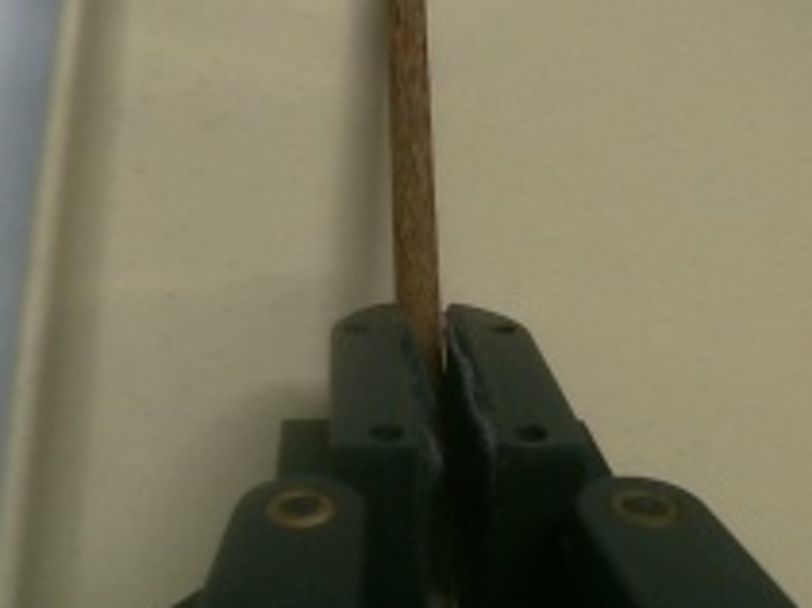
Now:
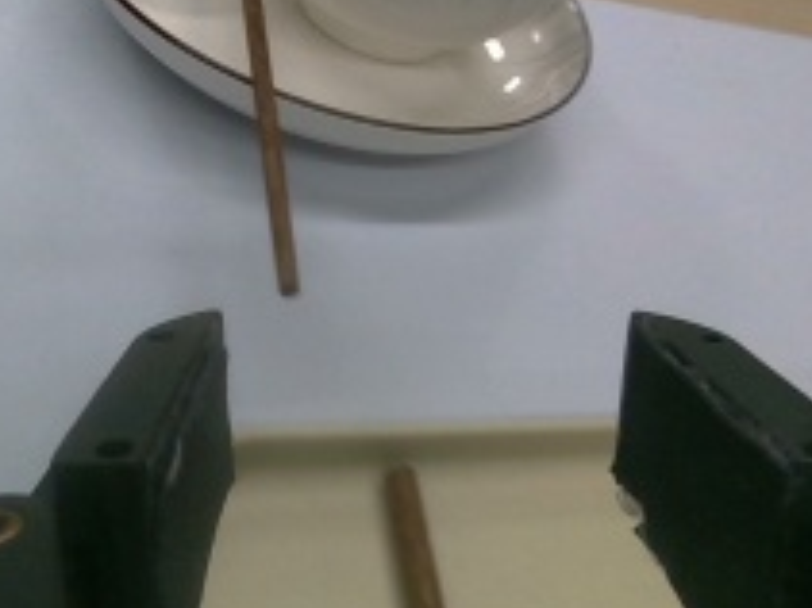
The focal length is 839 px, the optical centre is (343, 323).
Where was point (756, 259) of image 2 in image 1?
out of view
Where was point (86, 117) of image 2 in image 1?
out of view
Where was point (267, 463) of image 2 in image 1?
out of view
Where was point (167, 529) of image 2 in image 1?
on the gripper
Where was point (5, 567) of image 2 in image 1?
on the gripper
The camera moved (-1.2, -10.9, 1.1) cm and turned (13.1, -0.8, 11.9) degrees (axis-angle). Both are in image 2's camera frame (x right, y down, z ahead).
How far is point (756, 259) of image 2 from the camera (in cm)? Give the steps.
Match in image 1: out of view, so can't triangulate
Estimated depth: about 29.8 cm
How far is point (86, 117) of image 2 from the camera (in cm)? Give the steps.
Match in image 1: out of view, so can't triangulate
Estimated depth: about 24.6 cm
